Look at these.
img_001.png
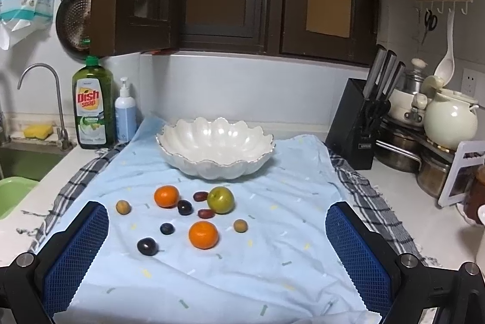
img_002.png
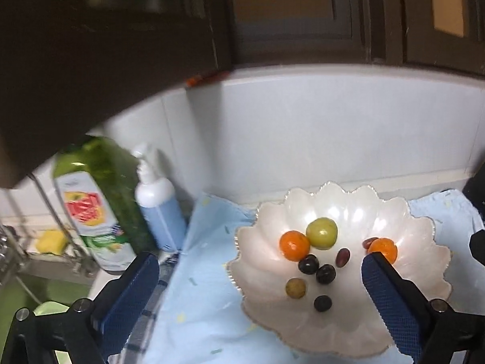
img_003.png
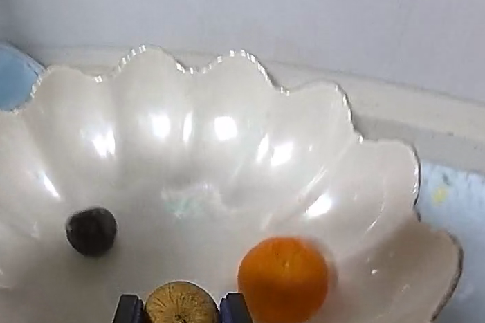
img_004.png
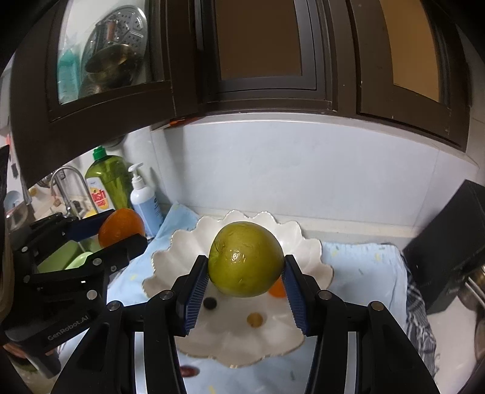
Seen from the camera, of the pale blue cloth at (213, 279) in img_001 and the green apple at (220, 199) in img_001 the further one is the green apple.
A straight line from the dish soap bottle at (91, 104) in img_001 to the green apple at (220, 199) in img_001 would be 420mm long.
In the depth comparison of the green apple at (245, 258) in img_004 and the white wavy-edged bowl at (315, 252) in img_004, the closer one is the green apple.
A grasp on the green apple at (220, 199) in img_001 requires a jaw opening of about 48mm.
